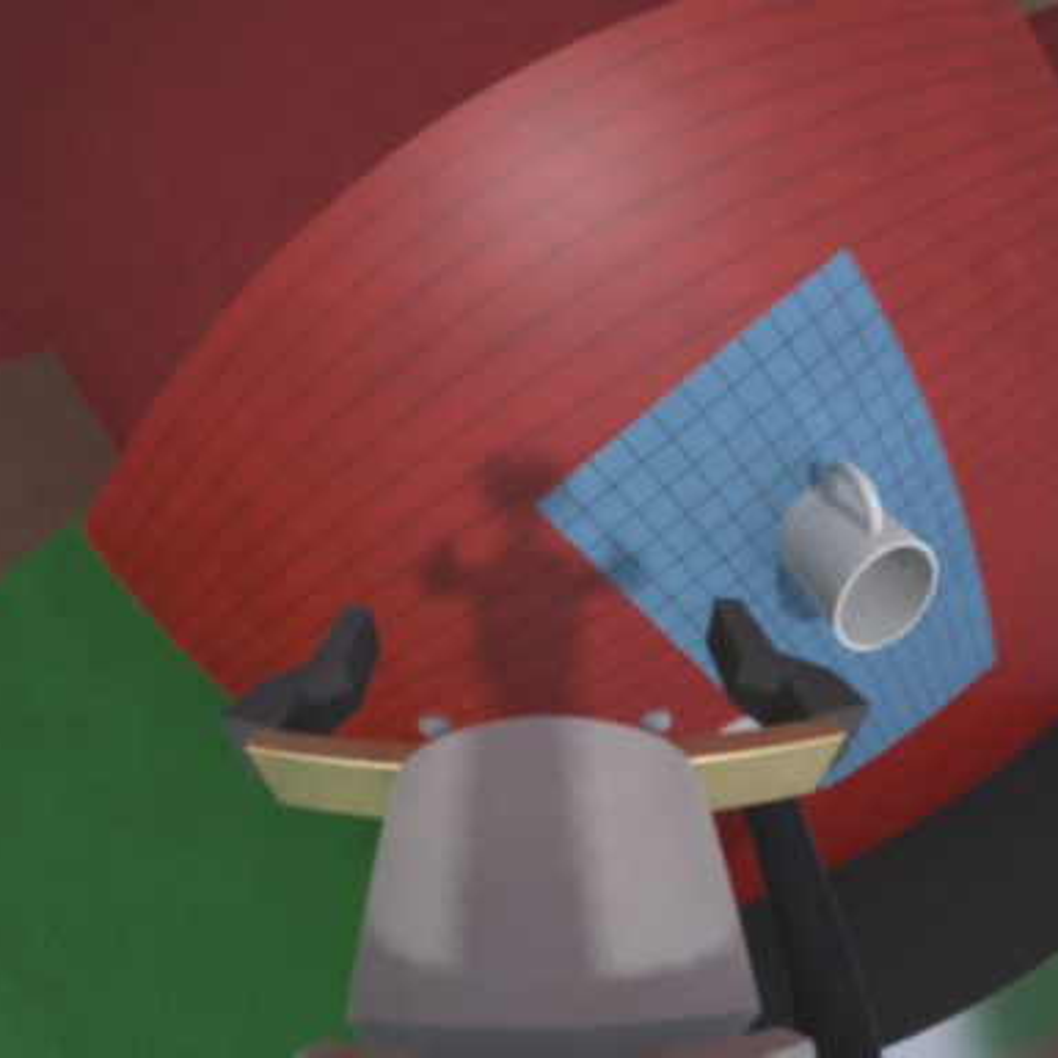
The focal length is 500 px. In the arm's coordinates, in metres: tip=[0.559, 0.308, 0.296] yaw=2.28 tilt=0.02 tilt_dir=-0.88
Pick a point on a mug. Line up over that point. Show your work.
Mug: at (841, 546)
Going straight down, the gripper lands at: (544, 427)
Offset right in the picture ≈ 0.180 m
Offset up in the picture ≈ -0.050 m
Picture right, in the arm's axes = (cos(yaw), sin(yaw)) = (cos(2.28), sin(2.28)) = (-0.651, 0.759)
Picture up, in the arm's axes = (-sin(yaw), cos(yaw)) = (-0.759, -0.651)
Move = offset right × picture right + offset up × picture up = 0.180 × (-0.651, 0.759) + (-0.050) × (-0.759, -0.651) = (-0.079, 0.169) m
New position = tip + move = (0.559, 0.308) + (-0.079, 0.169) = (0.480, 0.477) m
Length of the move = √((-0.079)² + 0.169²) = 0.187 m
Lined up before the move (within 0.02 m)? 0.187 ≥ 0.02, so no
